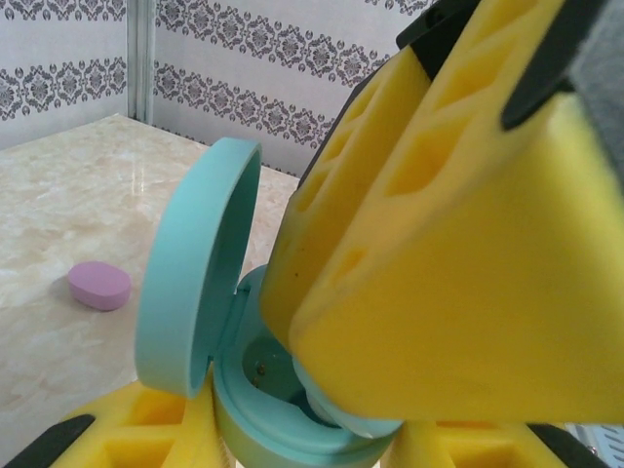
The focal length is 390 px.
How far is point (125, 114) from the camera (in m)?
0.805
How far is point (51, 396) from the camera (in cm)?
29.1
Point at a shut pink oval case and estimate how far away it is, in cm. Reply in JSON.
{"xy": [99, 285], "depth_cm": 36.2}
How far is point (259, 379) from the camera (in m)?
0.075
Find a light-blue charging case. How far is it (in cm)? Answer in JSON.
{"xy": [283, 421], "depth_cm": 6.4}
